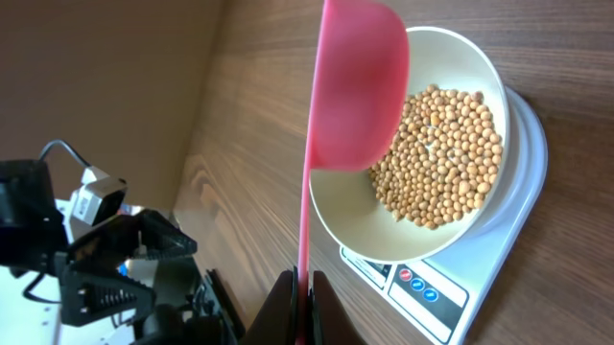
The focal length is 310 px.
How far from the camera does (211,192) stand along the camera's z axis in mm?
753

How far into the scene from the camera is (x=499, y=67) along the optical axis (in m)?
0.262

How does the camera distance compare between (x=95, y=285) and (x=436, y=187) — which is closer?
(x=436, y=187)

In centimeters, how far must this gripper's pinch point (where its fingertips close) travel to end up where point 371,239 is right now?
16.9

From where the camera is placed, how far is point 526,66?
9.67 inches

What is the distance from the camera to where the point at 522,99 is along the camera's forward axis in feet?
0.805

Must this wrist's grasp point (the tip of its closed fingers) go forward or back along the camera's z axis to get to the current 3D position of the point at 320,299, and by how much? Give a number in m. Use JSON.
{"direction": "back", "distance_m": 0.022}

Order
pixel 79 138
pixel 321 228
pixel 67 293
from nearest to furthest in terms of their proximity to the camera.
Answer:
pixel 67 293 → pixel 321 228 → pixel 79 138

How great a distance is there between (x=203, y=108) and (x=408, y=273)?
29.70 inches

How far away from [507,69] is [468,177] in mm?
106

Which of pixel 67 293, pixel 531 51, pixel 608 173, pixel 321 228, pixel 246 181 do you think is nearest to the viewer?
pixel 608 173

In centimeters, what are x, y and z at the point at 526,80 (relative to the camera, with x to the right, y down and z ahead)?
(17.7, -7.3, 24.5)

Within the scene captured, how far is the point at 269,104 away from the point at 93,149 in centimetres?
56.7

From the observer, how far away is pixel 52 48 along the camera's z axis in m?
0.710

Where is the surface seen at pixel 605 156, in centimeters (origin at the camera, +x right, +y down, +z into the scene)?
(19.9, -1.0, 20.3)

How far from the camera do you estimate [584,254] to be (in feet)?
0.673

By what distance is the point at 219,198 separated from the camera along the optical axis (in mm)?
709

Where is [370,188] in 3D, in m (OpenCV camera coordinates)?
(0.065, 0.016, 0.301)

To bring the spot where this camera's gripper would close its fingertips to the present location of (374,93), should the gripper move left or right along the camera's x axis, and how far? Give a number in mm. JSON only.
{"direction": "right", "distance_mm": 25}

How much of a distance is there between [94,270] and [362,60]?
0.318 metres

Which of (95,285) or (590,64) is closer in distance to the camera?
(590,64)

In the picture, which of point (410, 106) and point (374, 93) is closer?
point (374, 93)

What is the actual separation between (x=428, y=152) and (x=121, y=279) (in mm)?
307

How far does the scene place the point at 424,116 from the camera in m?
0.261

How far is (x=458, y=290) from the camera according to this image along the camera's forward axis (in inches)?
9.72

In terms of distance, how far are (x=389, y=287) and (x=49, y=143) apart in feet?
2.913

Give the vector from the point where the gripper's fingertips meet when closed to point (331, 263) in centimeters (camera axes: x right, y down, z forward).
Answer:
(3.6, 8.1, 30.2)
